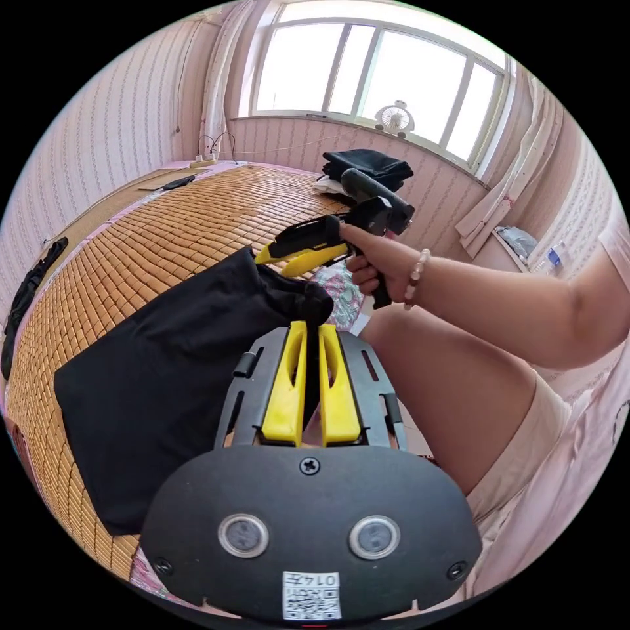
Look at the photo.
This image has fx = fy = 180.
Between the surface at [432, 243] and the surface at [205, 438], the one that comes first in depth is the surface at [205, 438].
Seen from the camera, the surface at [276, 229] lies at a depth of 18.1 inches.
The real-world distance between the surface at [409, 462] and the surface at [252, 393] is approximately 2.5 inches.
By my estimate, the surface at [409, 462] is 1.7 inches from the camera.
The z-distance from the camera to the surface at [270, 410] is 2.6 inches.
The z-distance from the camera to the surface at [252, 393] is 2.8 inches.
The distance between the camera and the surface at [342, 292] comes out to 15.7 inches.
As the crow flies, the surface at [276, 229] to the surface at [270, 410] is 19.5 inches.
